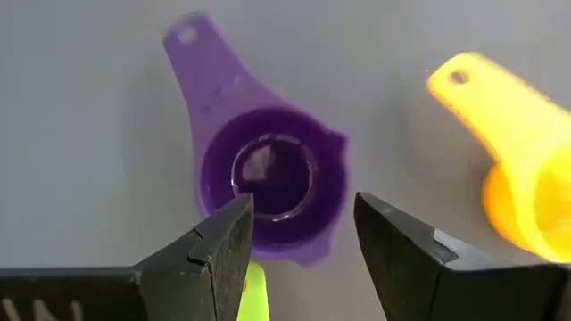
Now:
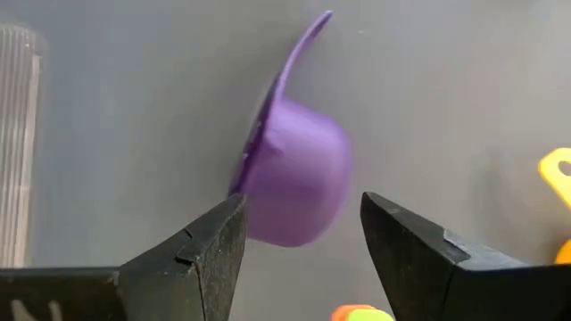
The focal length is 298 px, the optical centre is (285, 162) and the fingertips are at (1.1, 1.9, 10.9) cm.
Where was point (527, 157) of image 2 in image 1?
[417, 78]
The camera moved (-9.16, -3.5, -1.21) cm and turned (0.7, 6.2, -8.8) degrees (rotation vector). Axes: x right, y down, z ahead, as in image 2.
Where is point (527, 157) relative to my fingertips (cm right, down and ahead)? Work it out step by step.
Match in image 1: (417, 78)
Lens distortion: small
Corrected for the turn = (417, 78) rotated by (-0.7, -6.2, 8.8) degrees = (390, 103)
Shift in x = 390 - 527 = -137 px
Pixels from centre = 390 - 285 = 105 px
Depth = (focal length * move right - pixels from centre * move ahead) / shift = (298 * (-9.16) - 105 * (-1.21)) / (-137) = (-2729.68 - (-127.05)) / (-137) = -2602.63 / (-137) = 19.0 cm
Right of the camera: about 15.7 cm
Down from the camera: about -0.3 cm
Offset = (right, down, depth) - fingertips = (15.7, -0.3, 19.0) - (1.1, 1.9, 10.9) = (14.6, -2.2, 8.1) cm
Between the fingers? no
